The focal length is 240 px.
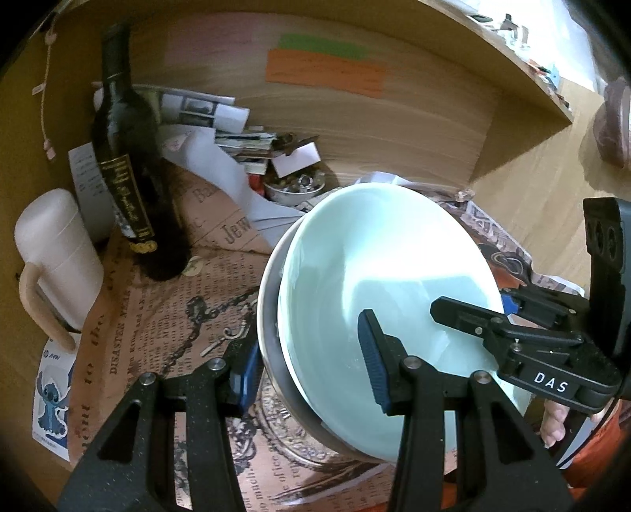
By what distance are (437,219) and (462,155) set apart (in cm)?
47.8

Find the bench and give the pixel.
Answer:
[525, 205]

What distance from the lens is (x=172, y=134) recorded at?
0.220 metres

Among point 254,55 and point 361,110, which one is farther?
point 361,110

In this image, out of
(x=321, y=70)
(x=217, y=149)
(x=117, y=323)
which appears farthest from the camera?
(x=321, y=70)

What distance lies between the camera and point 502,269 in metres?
0.355

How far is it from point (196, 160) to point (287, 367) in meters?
0.261

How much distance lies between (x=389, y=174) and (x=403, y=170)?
1.45 inches

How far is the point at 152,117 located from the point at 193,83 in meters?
0.203

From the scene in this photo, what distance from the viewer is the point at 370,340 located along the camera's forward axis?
0.314 feet

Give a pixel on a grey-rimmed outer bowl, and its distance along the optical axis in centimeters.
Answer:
(265, 335), 8.9 centimeters

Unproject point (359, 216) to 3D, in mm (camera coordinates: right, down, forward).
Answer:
(27, -23, 144)

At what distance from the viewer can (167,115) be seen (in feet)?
0.713

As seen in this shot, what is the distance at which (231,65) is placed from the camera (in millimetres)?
288

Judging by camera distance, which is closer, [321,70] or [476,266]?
[476,266]

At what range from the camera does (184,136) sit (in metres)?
0.221

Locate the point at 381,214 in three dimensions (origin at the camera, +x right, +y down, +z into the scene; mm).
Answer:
(42, -25, 148)

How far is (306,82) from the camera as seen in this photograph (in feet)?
1.101

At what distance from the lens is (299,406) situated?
0.081 metres
